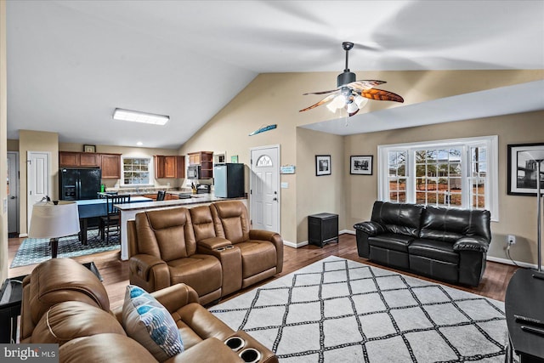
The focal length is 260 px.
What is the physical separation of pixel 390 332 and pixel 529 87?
3.01m

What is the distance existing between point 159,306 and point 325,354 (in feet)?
4.77

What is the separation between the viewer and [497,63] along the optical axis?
272 cm

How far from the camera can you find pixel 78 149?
7.18 m

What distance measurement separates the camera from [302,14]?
244 cm

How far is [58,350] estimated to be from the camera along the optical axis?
82 cm

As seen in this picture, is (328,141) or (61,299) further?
(328,141)

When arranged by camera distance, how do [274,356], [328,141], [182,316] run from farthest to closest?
[328,141] > [182,316] > [274,356]

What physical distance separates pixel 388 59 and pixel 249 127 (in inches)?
135

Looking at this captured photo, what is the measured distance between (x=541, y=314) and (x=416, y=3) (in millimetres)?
2265

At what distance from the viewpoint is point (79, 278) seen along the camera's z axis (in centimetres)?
133

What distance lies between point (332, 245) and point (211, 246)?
2.92 metres

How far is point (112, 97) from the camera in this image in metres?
5.44

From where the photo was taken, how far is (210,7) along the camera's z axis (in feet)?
8.54

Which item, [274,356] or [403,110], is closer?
[274,356]

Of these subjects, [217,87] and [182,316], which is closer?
[182,316]

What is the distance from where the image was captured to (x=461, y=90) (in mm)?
3172

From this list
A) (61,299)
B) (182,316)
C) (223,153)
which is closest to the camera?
(61,299)

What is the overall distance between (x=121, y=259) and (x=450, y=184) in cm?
593

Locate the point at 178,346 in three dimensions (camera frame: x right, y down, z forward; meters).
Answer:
(-0.45, 0.79, 1.25)

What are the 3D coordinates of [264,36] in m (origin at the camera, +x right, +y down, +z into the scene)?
(-0.09, -1.76, 3.17)

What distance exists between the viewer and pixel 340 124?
16.1 ft

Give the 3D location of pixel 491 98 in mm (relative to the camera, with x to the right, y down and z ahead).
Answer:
(2730, -1035, 3252)
